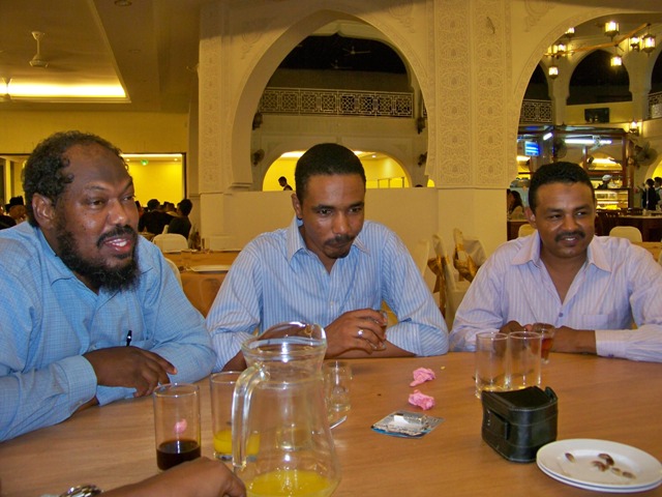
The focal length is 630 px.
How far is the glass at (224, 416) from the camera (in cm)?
94.8
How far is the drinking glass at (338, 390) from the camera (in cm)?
114.8
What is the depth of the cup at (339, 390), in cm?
114.8
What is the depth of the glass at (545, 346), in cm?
147.8
